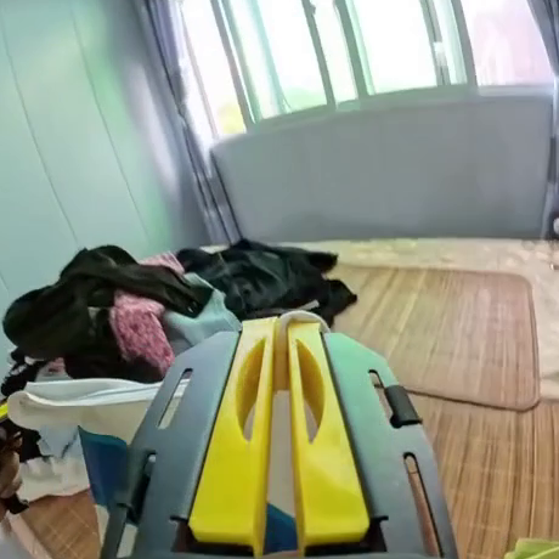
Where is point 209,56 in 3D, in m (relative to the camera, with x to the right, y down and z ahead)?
(-0.577, -1.895, 2.555)

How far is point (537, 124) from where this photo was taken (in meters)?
1.596

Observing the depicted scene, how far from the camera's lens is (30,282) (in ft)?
6.339

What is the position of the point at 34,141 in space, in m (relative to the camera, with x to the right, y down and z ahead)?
(-1.654, -1.009, 1.912)

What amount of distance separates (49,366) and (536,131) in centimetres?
265.1

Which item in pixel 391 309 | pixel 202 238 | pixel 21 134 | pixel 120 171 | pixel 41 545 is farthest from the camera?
pixel 202 238

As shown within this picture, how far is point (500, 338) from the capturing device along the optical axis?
0.868 m

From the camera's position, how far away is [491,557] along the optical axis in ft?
1.234

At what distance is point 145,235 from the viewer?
2.742 meters

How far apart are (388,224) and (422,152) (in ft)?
1.792

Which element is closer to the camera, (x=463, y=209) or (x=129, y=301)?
(x=129, y=301)

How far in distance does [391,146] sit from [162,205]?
1.911 metres

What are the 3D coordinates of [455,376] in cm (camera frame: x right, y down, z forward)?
(46.1, 23.8, 79.1)

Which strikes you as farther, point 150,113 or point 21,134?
point 150,113

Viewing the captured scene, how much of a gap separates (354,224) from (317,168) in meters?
0.483

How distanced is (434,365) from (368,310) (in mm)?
365

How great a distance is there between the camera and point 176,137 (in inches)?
113.28

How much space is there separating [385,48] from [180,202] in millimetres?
2084

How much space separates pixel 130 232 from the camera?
2619 millimetres

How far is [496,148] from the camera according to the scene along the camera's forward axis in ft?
5.852

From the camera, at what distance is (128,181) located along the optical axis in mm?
2576

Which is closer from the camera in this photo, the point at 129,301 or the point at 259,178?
the point at 129,301

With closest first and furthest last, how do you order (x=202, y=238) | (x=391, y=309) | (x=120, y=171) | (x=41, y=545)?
1. (x=41, y=545)
2. (x=391, y=309)
3. (x=120, y=171)
4. (x=202, y=238)
